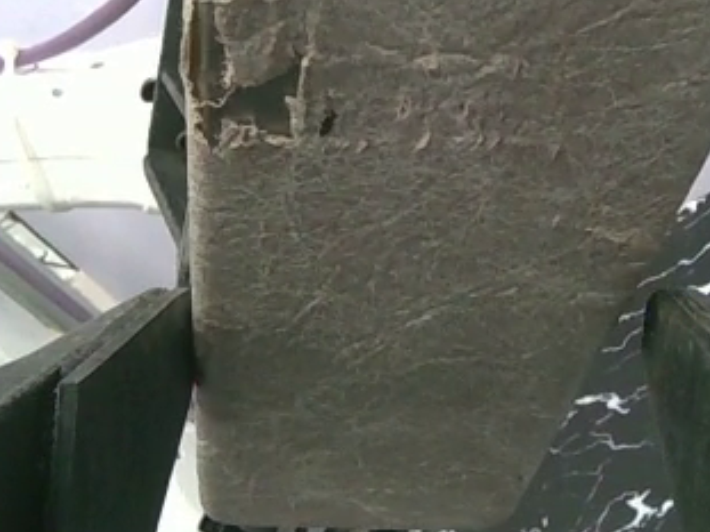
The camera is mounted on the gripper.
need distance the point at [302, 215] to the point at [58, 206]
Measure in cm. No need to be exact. I'd say 28 cm.
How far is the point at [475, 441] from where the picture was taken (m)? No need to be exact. I'd say 0.16 m.
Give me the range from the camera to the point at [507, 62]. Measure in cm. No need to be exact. 10 cm or so.
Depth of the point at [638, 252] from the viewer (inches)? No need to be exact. Estimated at 5 in.
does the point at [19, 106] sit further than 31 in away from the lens no
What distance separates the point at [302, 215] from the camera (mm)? Approximately 117 mm.
